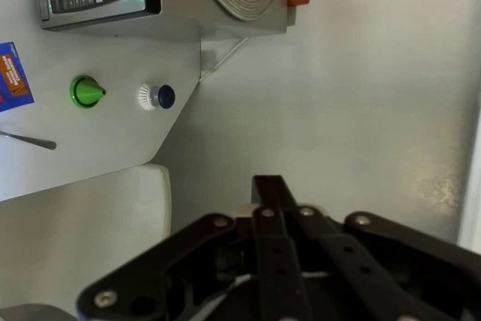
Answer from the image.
[request] A curtain drawn across the picture starting from the right side would cover which first, the green cone or the dark blue knob?
A: the green cone
B: the dark blue knob
[reply] B
[request] Compared with the spot now at the image centre, does the dark blue knob slip out of the picture later or earlier when the camera turns left?
A: earlier
B: later
[reply] B
